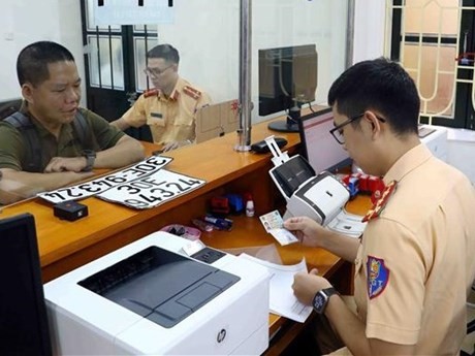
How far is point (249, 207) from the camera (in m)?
2.184
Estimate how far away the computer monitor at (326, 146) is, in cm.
230.7
